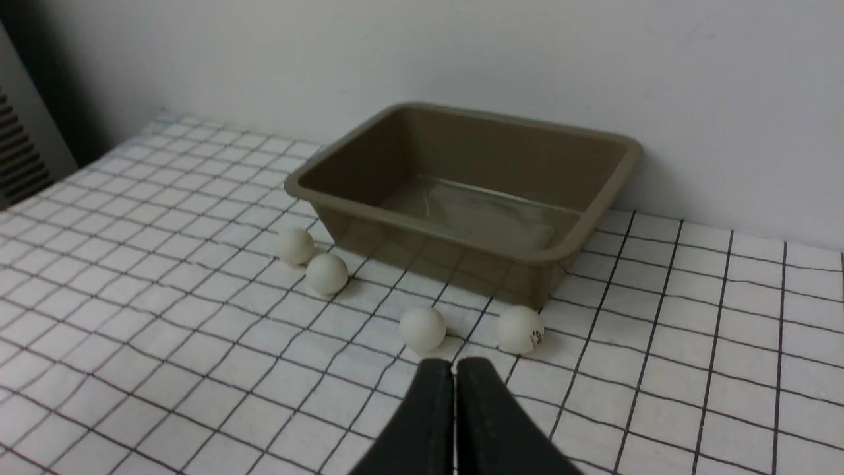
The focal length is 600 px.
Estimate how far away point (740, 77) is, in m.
0.535
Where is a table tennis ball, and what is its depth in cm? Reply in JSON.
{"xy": [519, 325], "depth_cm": 48.7}
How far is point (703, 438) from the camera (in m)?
0.428
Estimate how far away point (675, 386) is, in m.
0.466
